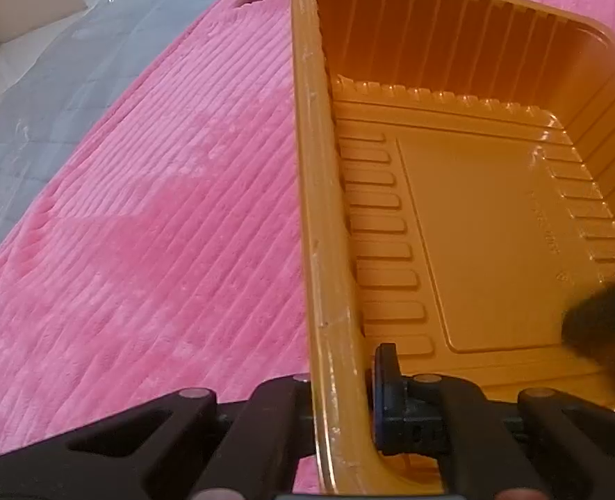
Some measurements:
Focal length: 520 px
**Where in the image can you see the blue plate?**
not in view

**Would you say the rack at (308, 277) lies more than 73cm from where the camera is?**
not visible

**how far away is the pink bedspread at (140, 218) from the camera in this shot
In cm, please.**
approximately 41.5cm

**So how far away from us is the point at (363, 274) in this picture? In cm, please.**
approximately 20.6cm

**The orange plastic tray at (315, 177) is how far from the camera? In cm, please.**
approximately 15.1cm

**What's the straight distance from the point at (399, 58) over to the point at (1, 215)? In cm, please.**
approximately 54.3cm

